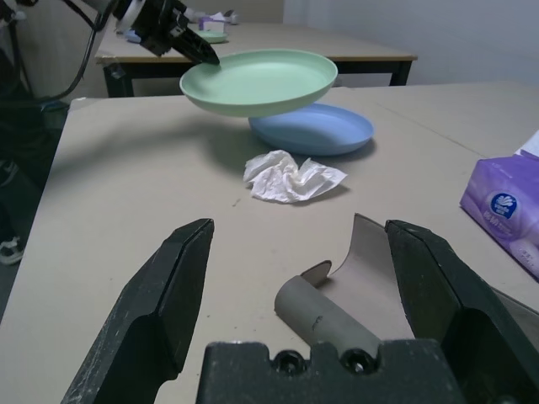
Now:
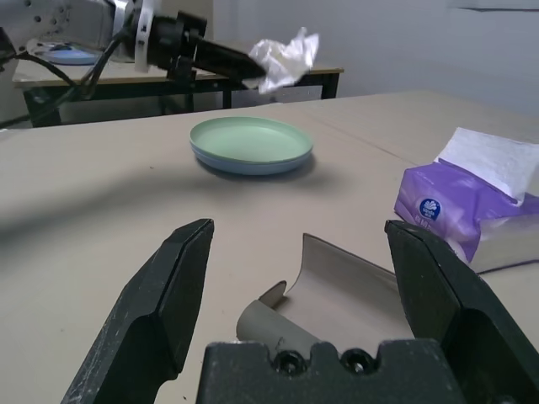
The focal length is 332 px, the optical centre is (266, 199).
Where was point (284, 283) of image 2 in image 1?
[328, 263]
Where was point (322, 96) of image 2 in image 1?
[391, 83]
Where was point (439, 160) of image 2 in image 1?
[521, 152]
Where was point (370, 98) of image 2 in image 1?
[444, 87]
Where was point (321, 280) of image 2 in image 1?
[369, 266]
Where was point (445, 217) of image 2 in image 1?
[522, 215]
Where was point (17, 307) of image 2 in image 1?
[75, 254]
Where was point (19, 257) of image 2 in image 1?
[82, 211]
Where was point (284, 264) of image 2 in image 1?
[331, 246]
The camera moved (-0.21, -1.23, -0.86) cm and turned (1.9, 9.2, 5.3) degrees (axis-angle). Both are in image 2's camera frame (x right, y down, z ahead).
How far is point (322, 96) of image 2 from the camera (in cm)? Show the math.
In image 1: (391, 83)
Lens distortion: small
With the camera's turn undone = (391, 83) rotated by (-1.9, -9.2, -5.3) degrees = (322, 92)
Shift in y = 92 - 96 = -4 px, too small to triangulate
Estimated depth ~ 153.0 cm
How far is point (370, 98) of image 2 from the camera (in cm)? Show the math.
In image 1: (444, 87)
Lens distortion: small
With the camera's turn undone = (444, 87) rotated by (-1.9, -9.2, -5.3) degrees = (369, 94)
Shift in y = 94 - 98 = -4 px, too small to triangulate
Estimated depth ~ 96.8 cm
